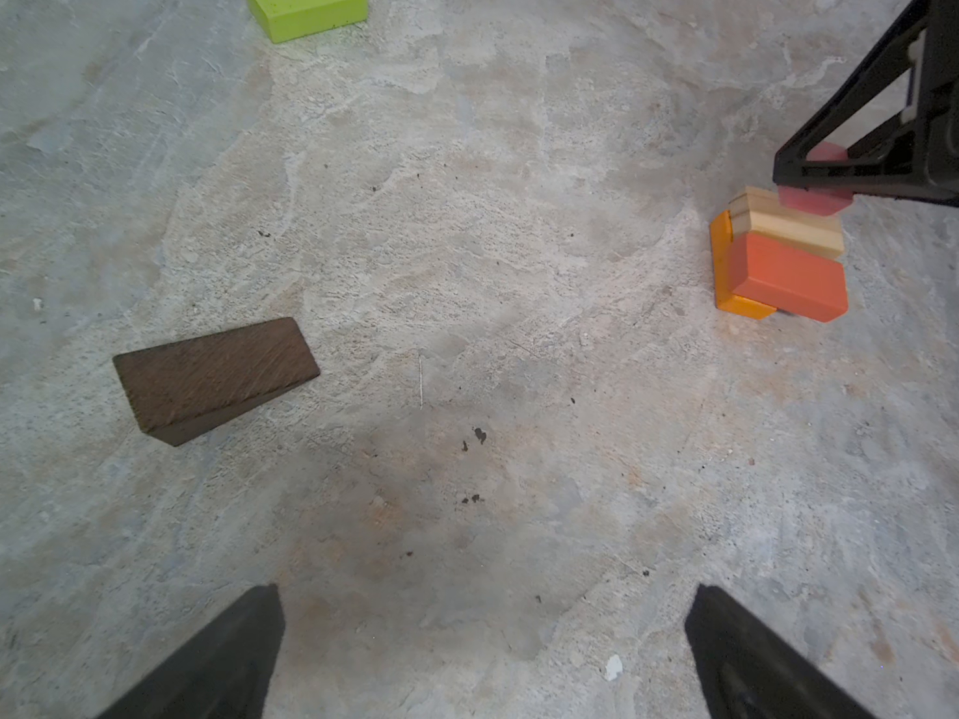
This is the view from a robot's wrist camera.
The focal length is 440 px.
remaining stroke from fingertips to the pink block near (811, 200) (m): 0.17
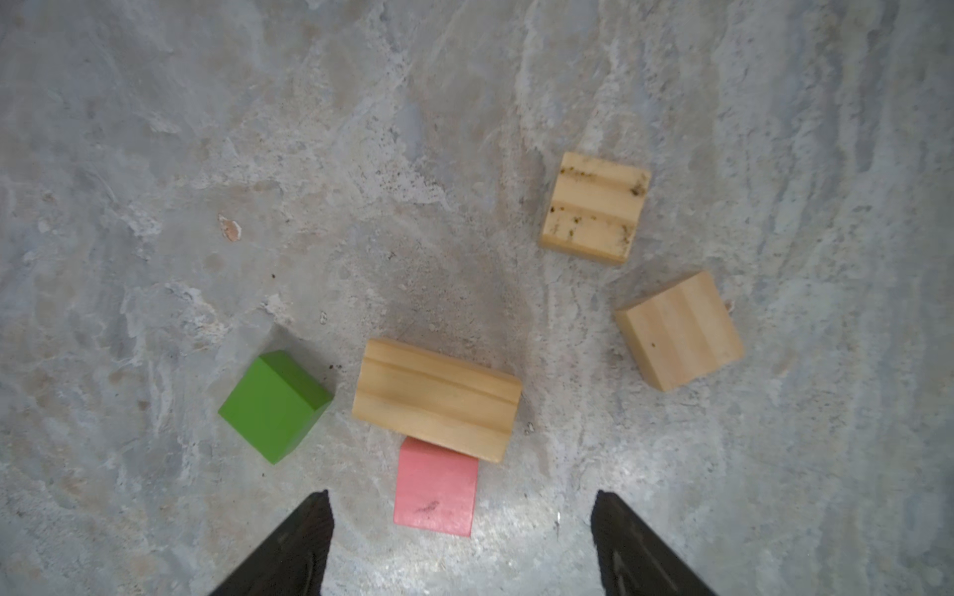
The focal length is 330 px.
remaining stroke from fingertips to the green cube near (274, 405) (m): 0.04
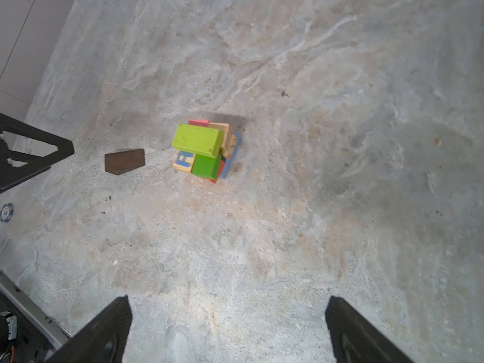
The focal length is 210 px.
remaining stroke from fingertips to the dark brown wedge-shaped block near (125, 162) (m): 0.29
